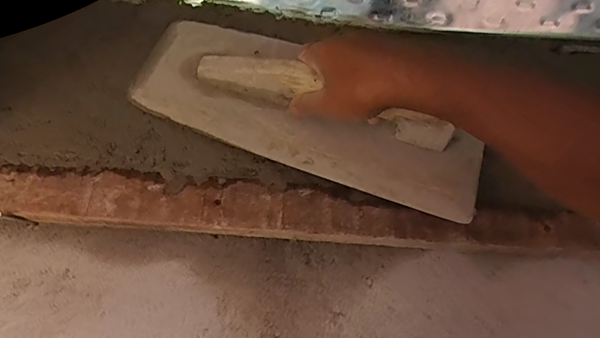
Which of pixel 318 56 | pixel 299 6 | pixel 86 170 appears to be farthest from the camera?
pixel 299 6

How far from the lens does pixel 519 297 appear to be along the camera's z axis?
42.8 centimetres

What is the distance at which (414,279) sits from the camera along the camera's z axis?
419mm

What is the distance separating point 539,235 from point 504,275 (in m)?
0.058

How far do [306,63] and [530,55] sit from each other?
323 mm

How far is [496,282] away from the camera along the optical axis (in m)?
0.429

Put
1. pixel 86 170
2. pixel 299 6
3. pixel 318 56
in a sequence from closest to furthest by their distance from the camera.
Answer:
pixel 318 56 < pixel 86 170 < pixel 299 6

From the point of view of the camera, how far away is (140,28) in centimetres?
46.1

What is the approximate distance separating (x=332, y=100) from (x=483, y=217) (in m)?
0.212

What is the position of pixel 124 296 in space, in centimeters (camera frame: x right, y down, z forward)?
(-18.0, 13.0, 39.3)

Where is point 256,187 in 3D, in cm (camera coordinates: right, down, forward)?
(-4.5, 1.9, 40.1)

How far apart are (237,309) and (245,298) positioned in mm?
13

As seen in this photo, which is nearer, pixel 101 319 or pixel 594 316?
pixel 101 319

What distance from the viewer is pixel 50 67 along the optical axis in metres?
0.427

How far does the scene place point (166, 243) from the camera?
414mm

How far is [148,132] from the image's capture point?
0.416 m

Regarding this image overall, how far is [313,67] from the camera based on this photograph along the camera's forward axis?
36.7cm

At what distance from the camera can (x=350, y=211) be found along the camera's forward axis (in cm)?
40.6

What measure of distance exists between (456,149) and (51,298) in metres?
0.442

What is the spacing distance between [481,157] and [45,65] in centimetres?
48.2

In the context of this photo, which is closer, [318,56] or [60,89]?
[318,56]

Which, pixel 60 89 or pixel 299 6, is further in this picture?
pixel 299 6

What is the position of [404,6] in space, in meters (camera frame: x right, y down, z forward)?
(0.128, -0.199, 0.473)
